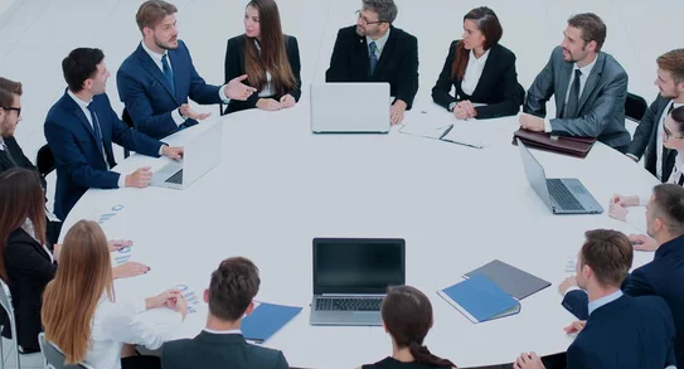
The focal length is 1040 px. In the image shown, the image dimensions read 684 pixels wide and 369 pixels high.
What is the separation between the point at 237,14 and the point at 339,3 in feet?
3.62

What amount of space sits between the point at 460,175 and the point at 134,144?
1.78 meters

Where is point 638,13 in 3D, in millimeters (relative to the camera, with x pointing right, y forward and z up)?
(2931, 10308, 1696)

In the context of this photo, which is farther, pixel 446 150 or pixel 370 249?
pixel 446 150

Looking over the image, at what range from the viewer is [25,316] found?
4.52 metres

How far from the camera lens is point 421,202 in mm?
5154

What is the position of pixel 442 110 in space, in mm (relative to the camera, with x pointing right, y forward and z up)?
(615, 6350, 454)

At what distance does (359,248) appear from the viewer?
422 cm

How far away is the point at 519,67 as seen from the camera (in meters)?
9.06

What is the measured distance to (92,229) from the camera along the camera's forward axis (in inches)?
154

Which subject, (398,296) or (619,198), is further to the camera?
(619,198)

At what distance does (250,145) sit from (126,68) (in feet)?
2.88

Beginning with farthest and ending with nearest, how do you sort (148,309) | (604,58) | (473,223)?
1. (604,58)
2. (473,223)
3. (148,309)

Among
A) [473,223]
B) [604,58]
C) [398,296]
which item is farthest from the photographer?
[604,58]

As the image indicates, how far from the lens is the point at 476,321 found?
415cm

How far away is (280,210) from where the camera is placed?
505cm

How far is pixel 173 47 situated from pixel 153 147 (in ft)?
2.55

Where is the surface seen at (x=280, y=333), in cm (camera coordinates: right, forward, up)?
(-24, 408, -58)

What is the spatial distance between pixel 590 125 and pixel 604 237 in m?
2.06

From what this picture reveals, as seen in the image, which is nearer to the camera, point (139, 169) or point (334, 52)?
point (139, 169)

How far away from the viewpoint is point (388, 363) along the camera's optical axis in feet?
11.3

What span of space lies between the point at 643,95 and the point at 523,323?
479 cm

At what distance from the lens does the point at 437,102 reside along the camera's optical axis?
253 inches
